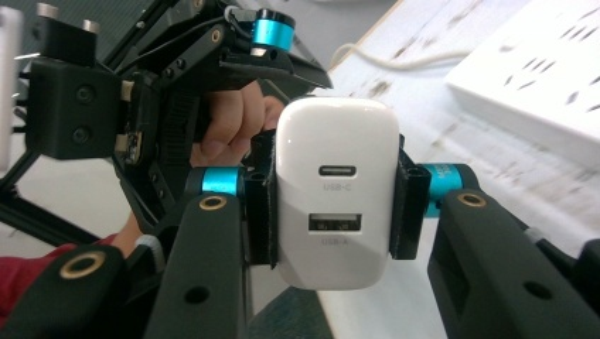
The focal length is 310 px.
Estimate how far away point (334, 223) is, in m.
0.09
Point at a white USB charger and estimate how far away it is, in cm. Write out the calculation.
Pixel: (337, 191)
Endpoints: (337, 98), (337, 290)
Apparent size = 290 - 98 = 192 px
Real size ≈ 6.0 cm
Distance = focal length · real size / apparent size = 310 · 6.0 / 192 = 9.7 cm
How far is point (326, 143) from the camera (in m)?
0.09
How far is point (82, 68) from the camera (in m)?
0.14
